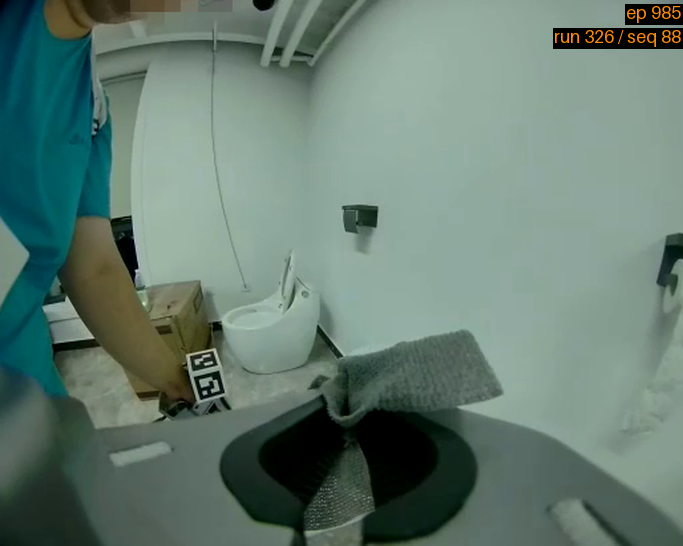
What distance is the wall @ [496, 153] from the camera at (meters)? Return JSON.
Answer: {"estimate_m": 0.42}
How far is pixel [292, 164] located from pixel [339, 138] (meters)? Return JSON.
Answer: {"estimate_m": 0.72}
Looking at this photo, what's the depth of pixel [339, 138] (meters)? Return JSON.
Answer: {"estimate_m": 1.17}
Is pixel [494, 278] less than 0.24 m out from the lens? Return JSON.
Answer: {"estimate": false}
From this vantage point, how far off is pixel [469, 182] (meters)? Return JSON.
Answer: {"estimate_m": 0.51}
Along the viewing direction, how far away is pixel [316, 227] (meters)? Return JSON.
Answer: {"estimate_m": 1.58}
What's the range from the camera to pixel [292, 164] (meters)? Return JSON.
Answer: {"estimate_m": 1.73}
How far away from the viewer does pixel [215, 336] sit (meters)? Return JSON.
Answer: {"estimate_m": 1.66}
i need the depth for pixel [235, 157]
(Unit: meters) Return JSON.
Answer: {"estimate_m": 1.53}
